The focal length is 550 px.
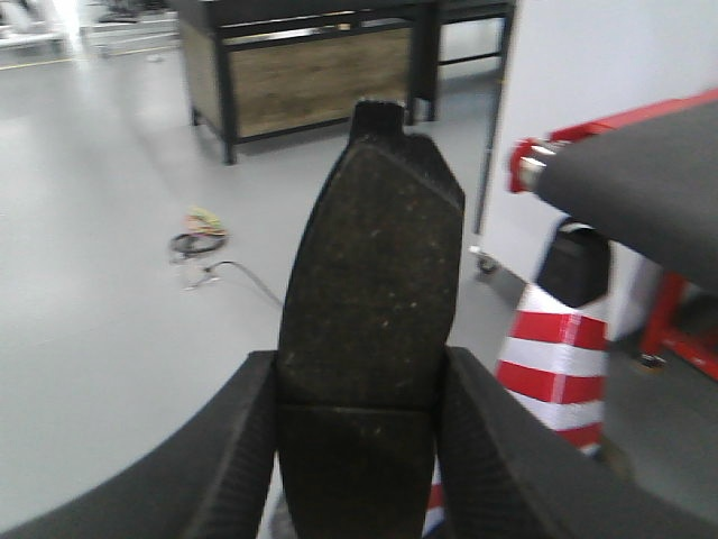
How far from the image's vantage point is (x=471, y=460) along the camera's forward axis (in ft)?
0.30

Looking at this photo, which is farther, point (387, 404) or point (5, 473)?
point (5, 473)

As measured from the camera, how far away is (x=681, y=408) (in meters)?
1.41

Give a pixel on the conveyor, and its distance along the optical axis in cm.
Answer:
(640, 191), 76.7 cm

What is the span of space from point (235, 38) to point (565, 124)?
1619 mm

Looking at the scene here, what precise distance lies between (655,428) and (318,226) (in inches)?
59.79

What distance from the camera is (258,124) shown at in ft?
8.83

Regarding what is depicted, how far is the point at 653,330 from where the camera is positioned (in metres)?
1.48

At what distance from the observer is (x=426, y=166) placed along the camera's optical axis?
0.384 ft

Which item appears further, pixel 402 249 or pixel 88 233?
pixel 88 233

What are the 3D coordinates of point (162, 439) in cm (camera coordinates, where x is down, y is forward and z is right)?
(46.6, 137.6, -48.5)

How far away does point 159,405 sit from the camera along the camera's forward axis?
57.52 inches

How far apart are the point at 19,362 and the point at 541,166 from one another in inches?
60.31

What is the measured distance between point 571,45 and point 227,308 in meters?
1.24

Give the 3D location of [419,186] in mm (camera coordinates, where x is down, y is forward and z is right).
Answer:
(-13, 116, 13)

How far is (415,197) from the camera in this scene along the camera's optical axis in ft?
0.38

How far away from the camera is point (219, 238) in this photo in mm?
2126

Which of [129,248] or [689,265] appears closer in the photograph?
[689,265]
